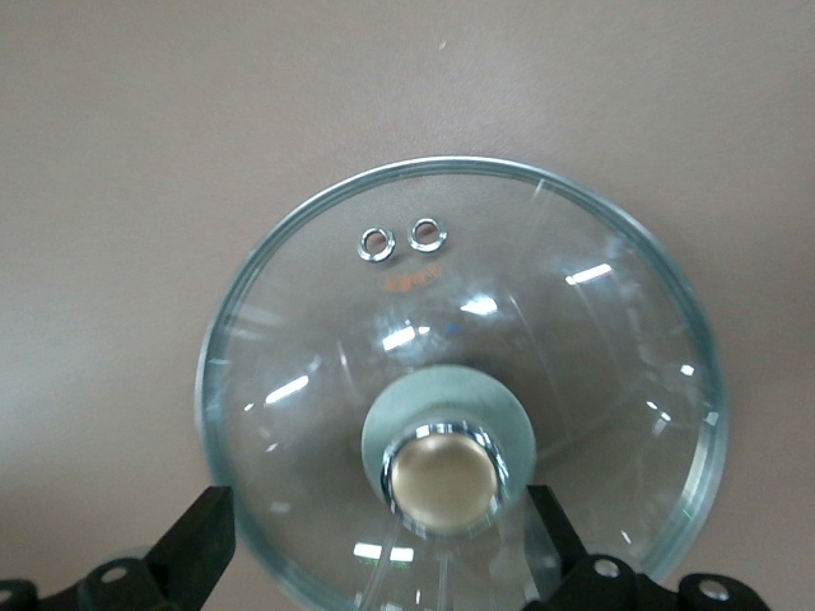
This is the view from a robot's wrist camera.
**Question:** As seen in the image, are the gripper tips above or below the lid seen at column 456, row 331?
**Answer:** below

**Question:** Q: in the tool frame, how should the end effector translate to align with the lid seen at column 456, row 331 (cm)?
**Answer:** 3.1 centimetres right, 4.8 centimetres up

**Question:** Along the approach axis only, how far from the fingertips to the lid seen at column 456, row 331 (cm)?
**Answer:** 6.4 centimetres

